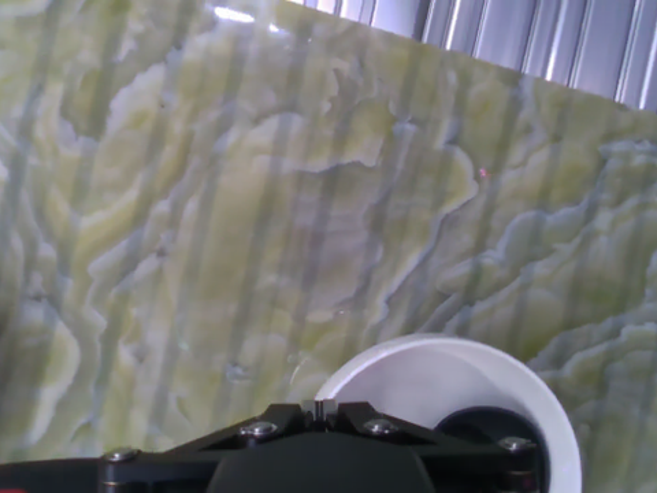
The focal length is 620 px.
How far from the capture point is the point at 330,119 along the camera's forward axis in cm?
43.2

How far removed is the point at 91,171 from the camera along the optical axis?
1.338ft

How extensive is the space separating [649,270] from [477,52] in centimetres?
21.3

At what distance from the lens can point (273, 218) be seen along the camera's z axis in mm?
429

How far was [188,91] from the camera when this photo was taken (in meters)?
0.416

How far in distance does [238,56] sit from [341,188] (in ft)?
0.372

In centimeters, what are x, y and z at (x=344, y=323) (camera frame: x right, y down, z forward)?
(1.1, 5.5, 44.0)

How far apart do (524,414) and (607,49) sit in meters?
0.276

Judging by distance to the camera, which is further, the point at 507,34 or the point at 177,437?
the point at 507,34

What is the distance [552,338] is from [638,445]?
11.1 cm

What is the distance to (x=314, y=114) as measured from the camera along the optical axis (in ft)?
1.412

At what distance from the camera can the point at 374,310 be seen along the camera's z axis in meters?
0.443

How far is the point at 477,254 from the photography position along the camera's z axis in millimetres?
454

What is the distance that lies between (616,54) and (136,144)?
358 mm

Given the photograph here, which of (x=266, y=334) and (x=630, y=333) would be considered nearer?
(x=266, y=334)

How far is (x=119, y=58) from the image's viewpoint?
0.408 meters

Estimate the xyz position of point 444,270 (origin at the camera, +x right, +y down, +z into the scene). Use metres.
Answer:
(0.084, 0.017, 0.450)

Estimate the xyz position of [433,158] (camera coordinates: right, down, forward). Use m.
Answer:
(0.076, -0.064, 0.446)

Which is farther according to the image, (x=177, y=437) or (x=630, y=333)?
(x=630, y=333)

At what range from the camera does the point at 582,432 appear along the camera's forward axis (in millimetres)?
472

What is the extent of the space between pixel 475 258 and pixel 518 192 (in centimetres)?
5.8
